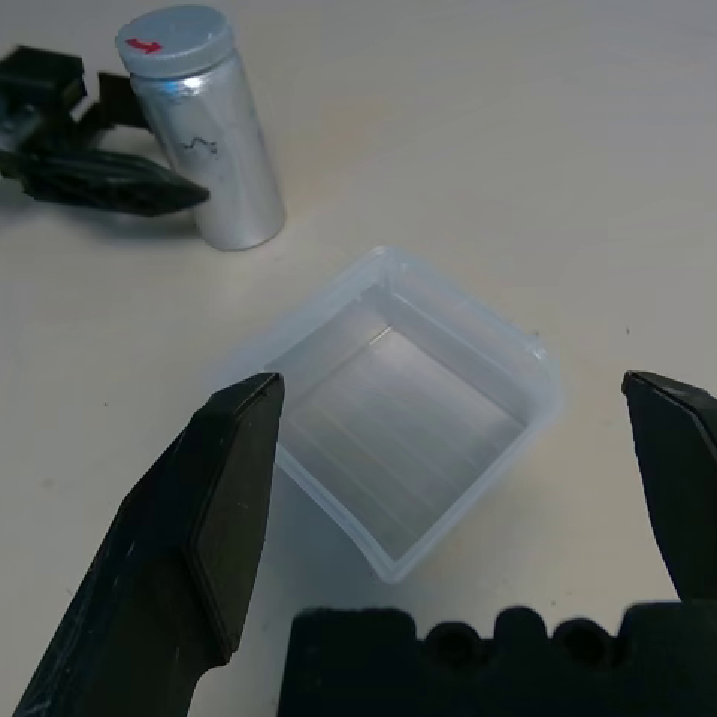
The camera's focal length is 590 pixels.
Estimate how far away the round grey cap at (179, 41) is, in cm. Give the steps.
Actual size ≈ 5.2 cm
Opposite edges: (121, 56), (231, 28)
Size in pixels = √((231 - 121)² + (56 - 28)²) = 114 px
Depth = focal length · actual size / size in pixels = 590 · 5.2 / 114 = 26.9 cm
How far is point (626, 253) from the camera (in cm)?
32.5
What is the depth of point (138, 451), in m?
0.269
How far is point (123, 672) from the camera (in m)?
0.065
